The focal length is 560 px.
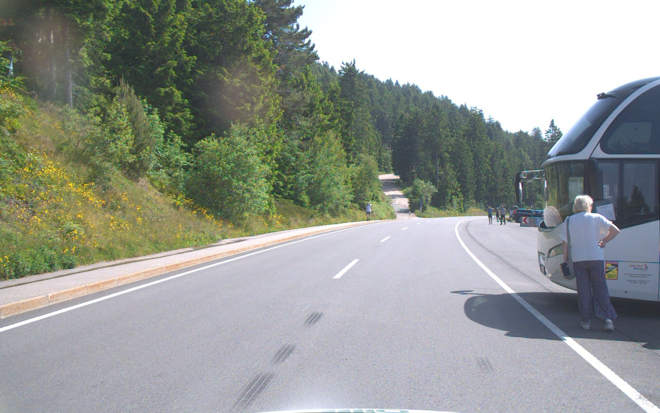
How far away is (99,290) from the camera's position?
9.61m

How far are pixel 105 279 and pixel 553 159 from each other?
8002mm

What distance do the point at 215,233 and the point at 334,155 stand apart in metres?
30.7

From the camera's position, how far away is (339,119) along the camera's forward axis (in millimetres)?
64604

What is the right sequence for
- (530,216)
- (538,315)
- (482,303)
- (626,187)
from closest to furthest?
(538,315) < (482,303) < (626,187) < (530,216)

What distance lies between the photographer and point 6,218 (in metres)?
12.9

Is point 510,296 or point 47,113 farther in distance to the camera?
point 47,113

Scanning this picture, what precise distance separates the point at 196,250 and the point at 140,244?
1716mm

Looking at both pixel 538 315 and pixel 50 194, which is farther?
pixel 50 194

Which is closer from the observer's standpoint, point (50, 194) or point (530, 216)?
point (50, 194)

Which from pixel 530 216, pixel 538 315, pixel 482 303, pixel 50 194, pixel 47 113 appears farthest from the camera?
pixel 530 216

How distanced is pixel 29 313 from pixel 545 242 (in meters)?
7.96

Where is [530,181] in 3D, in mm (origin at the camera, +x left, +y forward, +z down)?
(-3716, 10595, -387)

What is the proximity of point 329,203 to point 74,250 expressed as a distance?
35.1 metres

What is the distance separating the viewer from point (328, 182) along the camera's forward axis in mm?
45461

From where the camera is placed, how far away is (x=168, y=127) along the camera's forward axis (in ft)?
102

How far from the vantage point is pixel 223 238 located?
22.3m

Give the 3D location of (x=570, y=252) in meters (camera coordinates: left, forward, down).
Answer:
(-3.08, 7.29, 0.61)

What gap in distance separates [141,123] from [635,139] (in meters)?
19.7

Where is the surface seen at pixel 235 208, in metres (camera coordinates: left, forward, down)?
(4.65, 25.97, 0.23)

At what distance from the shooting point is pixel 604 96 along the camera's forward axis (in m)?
8.74

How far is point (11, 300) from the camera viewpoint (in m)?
8.01

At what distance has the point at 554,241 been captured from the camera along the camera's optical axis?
334 inches
